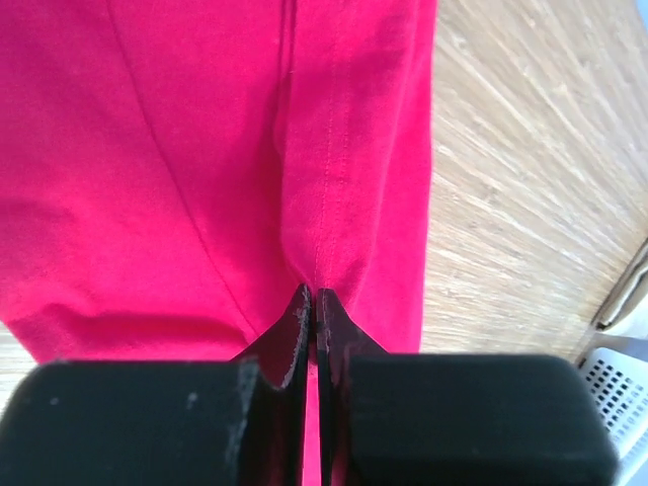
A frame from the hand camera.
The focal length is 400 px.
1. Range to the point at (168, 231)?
Depth: 16.9 cm.
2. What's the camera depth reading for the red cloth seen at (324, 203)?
It's 18.8 cm away.
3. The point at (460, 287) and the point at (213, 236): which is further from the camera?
The point at (460, 287) is further away.
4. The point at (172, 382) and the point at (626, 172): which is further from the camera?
The point at (626, 172) is farther.
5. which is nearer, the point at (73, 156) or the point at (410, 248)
Pretty sure it's the point at (73, 156).
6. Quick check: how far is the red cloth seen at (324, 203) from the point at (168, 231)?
approx 7.0 cm
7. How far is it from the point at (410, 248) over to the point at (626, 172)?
Straight line: 28.9 cm.
